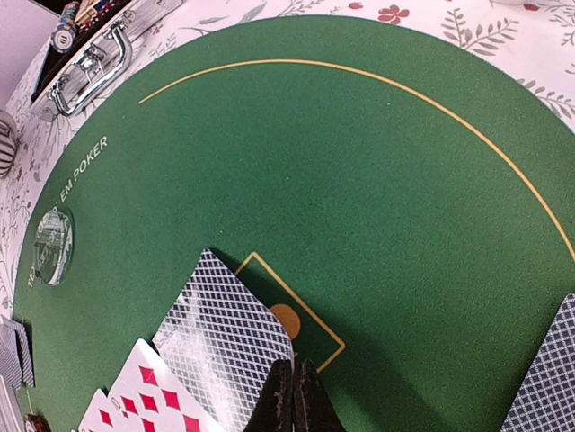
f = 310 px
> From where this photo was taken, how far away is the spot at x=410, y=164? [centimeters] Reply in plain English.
Seen from the camera, the spot at x=410, y=164 lies at a depth of 11.4 cm.
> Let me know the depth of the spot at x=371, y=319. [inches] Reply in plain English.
The spot at x=371, y=319 lies at roughly 4.2 in from the camera.
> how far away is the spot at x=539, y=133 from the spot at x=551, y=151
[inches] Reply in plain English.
In the real scene, the spot at x=551, y=151 and the spot at x=539, y=133 are separated by 0.4 in, point to point.
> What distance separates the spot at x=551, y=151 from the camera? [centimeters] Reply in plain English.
The distance between the lens and the spot at x=551, y=151 is 9.2 cm.
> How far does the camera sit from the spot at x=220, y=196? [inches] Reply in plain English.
The distance between the lens and the spot at x=220, y=196 is 5.6 in.
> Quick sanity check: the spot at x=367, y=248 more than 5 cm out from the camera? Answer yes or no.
yes
